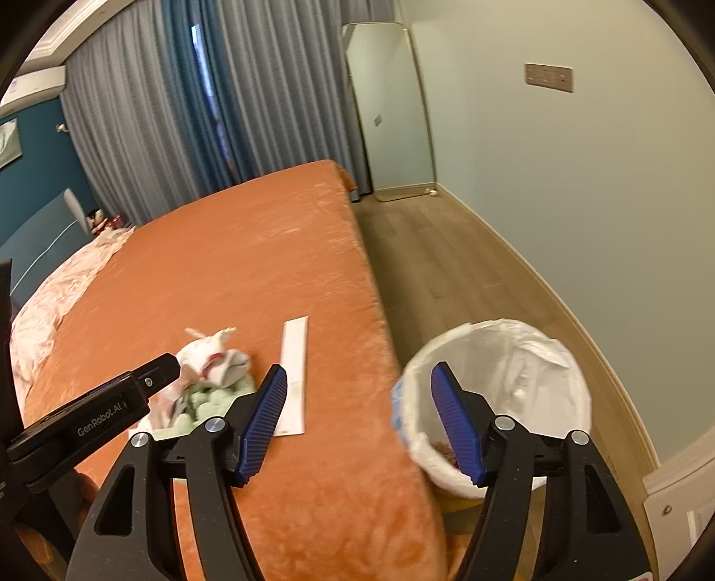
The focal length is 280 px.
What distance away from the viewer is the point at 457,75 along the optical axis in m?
1.103

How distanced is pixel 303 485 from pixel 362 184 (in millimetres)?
2048

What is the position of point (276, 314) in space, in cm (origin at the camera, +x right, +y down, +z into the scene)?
(-16.0, 2.7, 52.5)

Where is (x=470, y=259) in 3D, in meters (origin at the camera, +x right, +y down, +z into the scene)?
(0.569, -0.210, 1.335)

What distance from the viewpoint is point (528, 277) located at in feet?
3.708

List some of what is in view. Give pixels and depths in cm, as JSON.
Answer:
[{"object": "wooden floor", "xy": [447, 259], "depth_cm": 136.3}]

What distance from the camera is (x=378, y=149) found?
71.96 inches

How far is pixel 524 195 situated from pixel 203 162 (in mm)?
2047

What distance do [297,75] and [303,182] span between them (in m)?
1.053

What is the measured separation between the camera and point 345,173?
4.788 ft

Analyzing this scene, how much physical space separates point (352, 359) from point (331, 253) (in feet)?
1.030

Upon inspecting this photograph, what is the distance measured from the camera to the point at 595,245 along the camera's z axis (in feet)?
2.251

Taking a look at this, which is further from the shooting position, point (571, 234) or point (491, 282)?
point (491, 282)

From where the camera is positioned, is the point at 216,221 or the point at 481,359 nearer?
the point at 481,359

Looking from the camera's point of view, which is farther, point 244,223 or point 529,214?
point 529,214

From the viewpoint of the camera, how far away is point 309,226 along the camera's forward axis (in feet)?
2.562

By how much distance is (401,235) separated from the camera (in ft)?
5.258

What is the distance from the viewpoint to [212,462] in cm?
6.4
